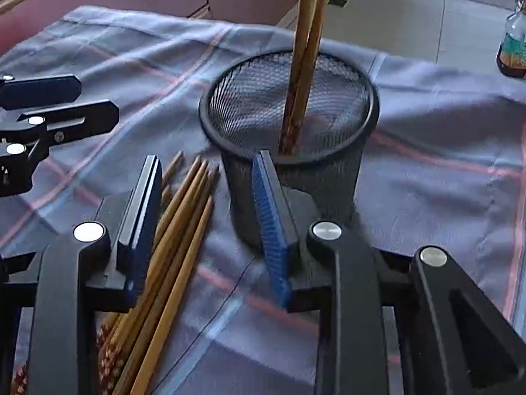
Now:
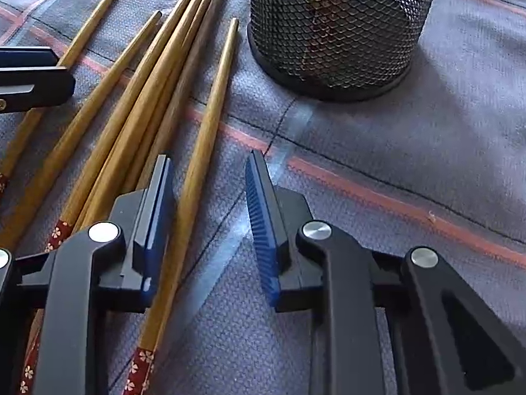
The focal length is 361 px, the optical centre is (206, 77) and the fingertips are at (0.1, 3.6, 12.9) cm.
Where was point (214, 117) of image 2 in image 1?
[192, 257]
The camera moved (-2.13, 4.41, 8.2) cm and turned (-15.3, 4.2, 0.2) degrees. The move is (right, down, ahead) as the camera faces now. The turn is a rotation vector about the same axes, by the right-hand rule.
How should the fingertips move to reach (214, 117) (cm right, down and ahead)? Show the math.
Match in image 1: (192, 257)
Lens distortion: too large to triangulate
Depth by eye: about 13.9 cm
Right of the camera = (x - centre x) * depth / focal length = (214 - 206) * 13.9 / 361 = 0.3 cm
Down from the camera = (y - centre y) * depth / focal length = (117 - 77) * 13.9 / 361 = 1.5 cm
From the fingertips = (right, down, depth) - fingertips = (0.3, 1.5, 13.9) - (0.1, 3.6, 12.9) = (0.2, -2.1, 1.0) cm
Between the fingers? maybe
